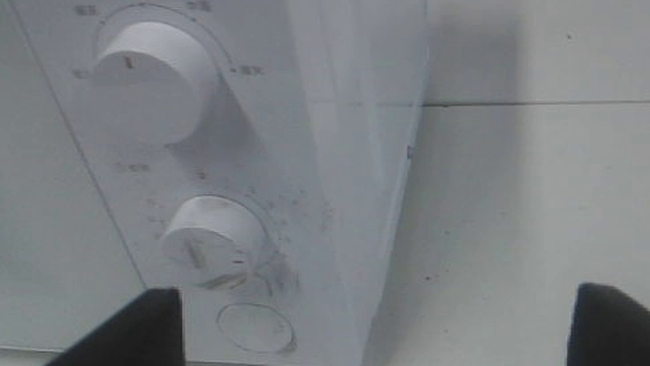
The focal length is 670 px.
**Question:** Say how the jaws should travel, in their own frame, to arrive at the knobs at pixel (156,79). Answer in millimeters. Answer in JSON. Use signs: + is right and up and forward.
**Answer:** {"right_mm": -66, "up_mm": 21, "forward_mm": 104}

